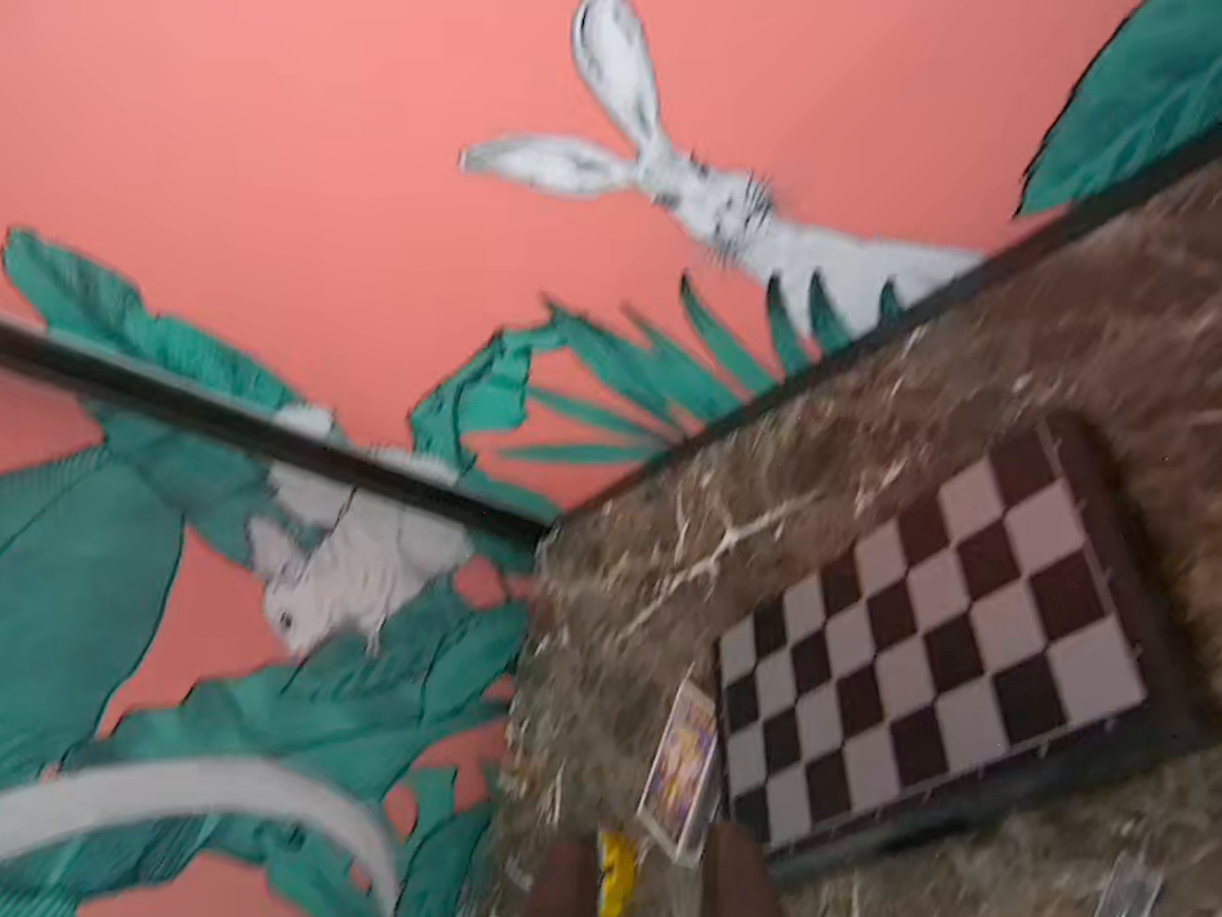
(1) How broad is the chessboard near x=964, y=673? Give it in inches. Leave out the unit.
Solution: 5.7
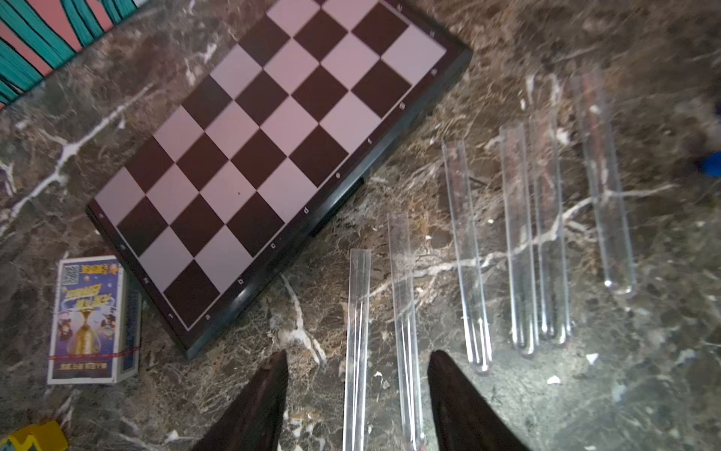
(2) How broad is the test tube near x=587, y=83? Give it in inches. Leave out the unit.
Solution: 0.8
